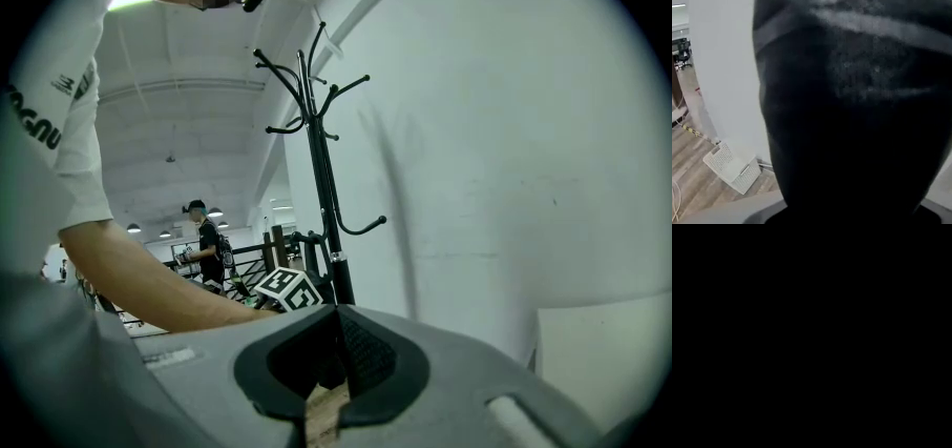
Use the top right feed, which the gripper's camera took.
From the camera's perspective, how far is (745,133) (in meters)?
0.86

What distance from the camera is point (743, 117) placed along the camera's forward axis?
2.556 feet

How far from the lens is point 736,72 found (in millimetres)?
646

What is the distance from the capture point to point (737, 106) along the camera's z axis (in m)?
0.76

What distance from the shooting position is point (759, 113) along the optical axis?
2.309 feet

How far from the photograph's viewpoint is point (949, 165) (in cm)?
28.9

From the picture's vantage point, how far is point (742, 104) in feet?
2.39

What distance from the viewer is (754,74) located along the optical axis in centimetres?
60.0

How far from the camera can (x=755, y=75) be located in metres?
0.60
